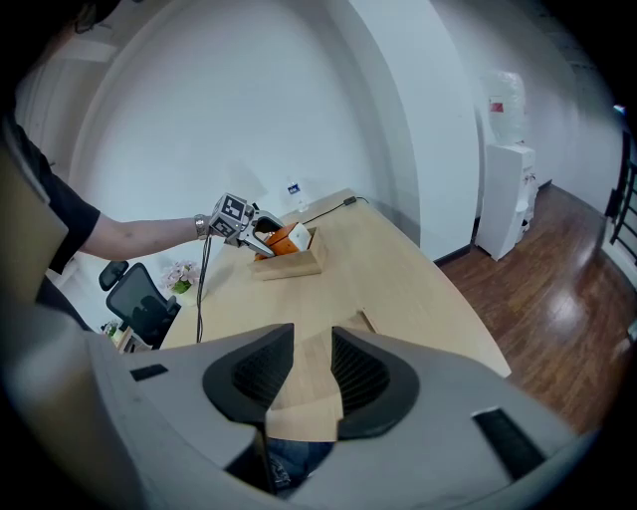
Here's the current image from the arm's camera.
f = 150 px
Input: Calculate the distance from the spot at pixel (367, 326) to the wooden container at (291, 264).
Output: around 25 cm
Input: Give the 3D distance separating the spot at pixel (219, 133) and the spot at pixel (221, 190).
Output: around 35 cm
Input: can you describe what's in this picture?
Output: a person is using a hand-held gripper on an orange and white item at a wooden box on a light wood table, in a white-walled room with an office chair and a water dispenser.
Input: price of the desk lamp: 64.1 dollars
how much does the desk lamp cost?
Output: the desk lamp costs 64.1 dollars.
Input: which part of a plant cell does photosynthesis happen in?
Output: photosynthesis happens in the chloroplasts.
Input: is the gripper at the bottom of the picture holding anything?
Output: no, its black jaws are open with nothing between them.
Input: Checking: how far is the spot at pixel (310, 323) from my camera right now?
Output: around 30 cm
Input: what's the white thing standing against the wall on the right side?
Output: a water dispenser
